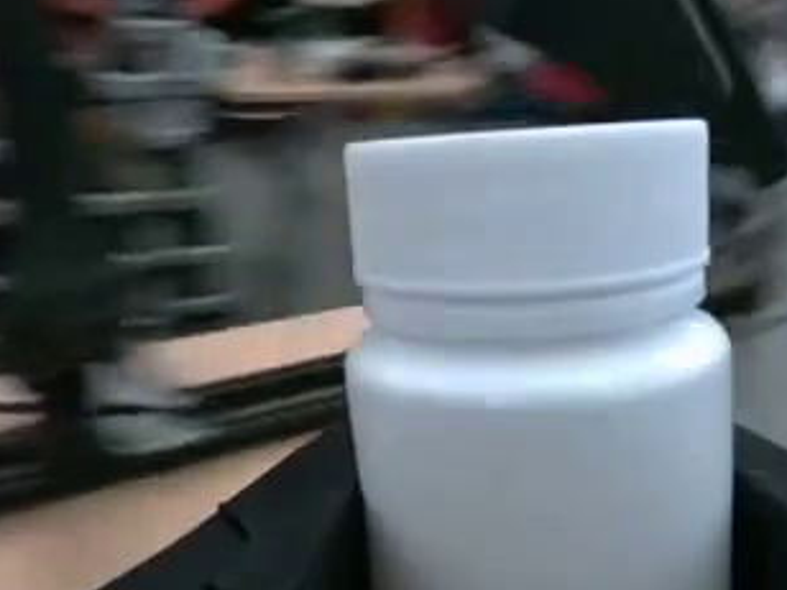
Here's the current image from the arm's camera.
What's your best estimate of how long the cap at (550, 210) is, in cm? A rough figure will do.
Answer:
around 4 centimetres
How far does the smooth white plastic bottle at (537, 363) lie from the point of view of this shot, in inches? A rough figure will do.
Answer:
around 3 inches
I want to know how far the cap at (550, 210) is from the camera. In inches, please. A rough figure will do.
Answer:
around 3 inches
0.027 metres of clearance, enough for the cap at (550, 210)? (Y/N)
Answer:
Y
